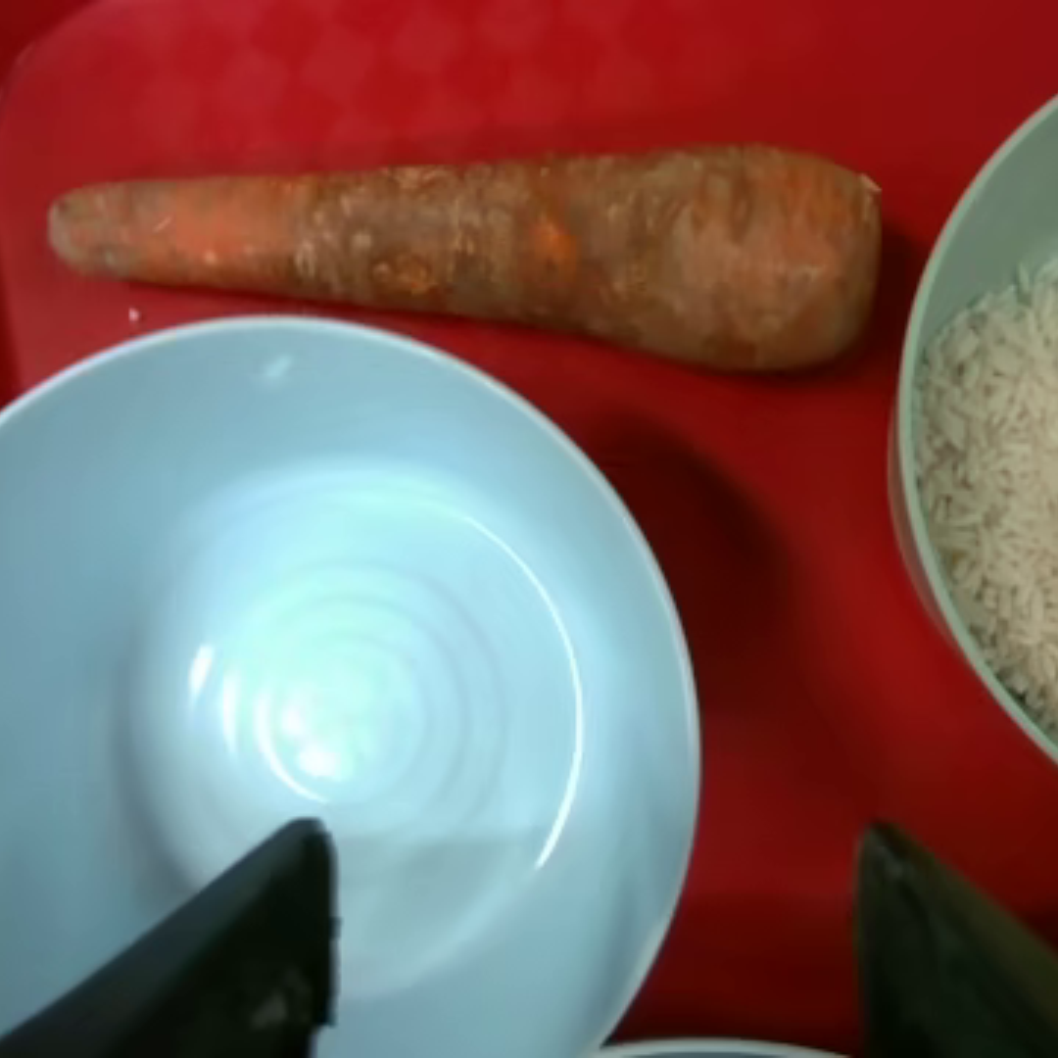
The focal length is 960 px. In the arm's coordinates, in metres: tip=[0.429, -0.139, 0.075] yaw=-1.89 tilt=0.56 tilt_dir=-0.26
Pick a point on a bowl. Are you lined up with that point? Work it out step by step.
Bowl: pixel (263, 598)
Spot straight below the gripper: (607, 777)
Offset right in the image ≈ -0.064 m
Offset up in the image ≈ 0.028 m
Image right, in the arm's axes = (cos(yaw), sin(yaw)) = (cos(-1.89), sin(-1.89)) = (-0.314, -0.949)
Image up, in the arm's axes = (-sin(yaw), cos(yaw)) = (0.949, -0.314)
Move = offset right × image right + offset up × image up = -0.064 × (-0.314, -0.949) + 0.028 × (0.949, -0.314) = (0.047, 0.052) m
Goal = tip + move = (0.429, -0.139) + (0.047, 0.052) = (0.476, -0.087) m
Length of the move = √(0.047² + 0.052²) = 0.070 m
Lined up (within 0.02 m)? 0.070 ≥ 0.02, so no
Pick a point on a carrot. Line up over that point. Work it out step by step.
Carrot: pixel (695, 254)
Spot straight below the gripper: (607, 777)
Offset right in the image ≈ 0.013 m
Offset up in the image ≈ 0.081 m
Image right, in the arm's axes = (cos(yaw), sin(yaw)) = (cos(-1.89), sin(-1.89)) = (-0.314, -0.949)
Image up, in the arm's axes = (-sin(yaw), cos(yaw)) = (0.949, -0.314)
Move = offset right × image right + offset up × image up = 0.013 × (-0.314, -0.949) + 0.081 × (0.949, -0.314) = (0.073, -0.038) m
Goal = tip + move = (0.429, -0.139) + (0.073, -0.038) = (0.502, -0.177) m
Length of the move = √(0.073² + (-0.038)²) = 0.082 m
Already lined up (within 0.02 m)? 0.082 ≥ 0.02, so no
